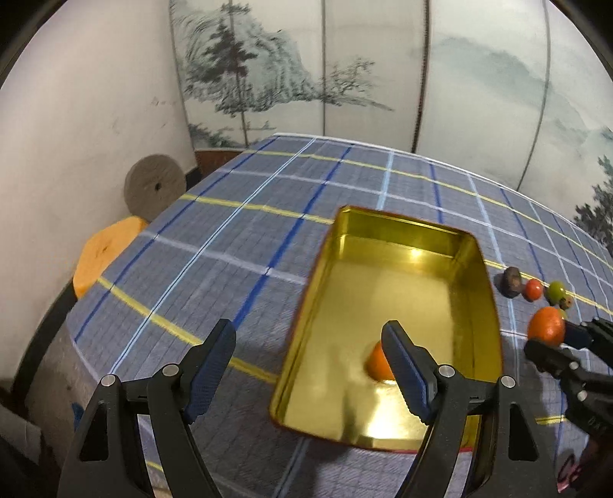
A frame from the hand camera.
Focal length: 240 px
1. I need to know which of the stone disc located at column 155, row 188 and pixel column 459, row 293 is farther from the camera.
stone disc located at column 155, row 188
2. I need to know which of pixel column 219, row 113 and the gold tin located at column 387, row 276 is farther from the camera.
pixel column 219, row 113
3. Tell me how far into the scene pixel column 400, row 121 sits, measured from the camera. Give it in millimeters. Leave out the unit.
759
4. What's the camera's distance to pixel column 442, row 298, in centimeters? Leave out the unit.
23.2
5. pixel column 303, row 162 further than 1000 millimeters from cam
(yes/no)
No.
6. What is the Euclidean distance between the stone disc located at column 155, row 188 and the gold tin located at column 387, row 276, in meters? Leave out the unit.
1.533
